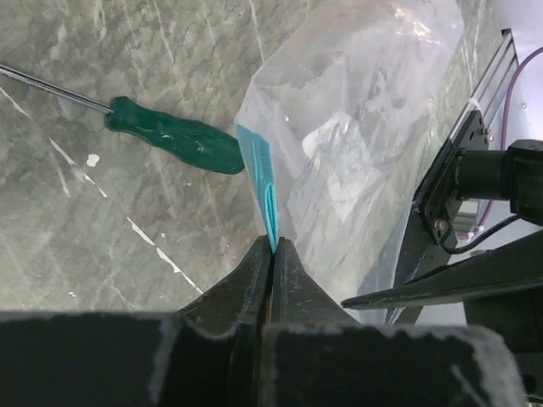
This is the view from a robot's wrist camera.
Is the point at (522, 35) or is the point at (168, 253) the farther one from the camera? The point at (522, 35).
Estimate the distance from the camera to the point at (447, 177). About 0.479 meters.
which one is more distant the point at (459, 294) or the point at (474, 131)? The point at (474, 131).
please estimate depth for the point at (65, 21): About 0.208 meters.
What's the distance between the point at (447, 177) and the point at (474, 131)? About 0.106 meters.
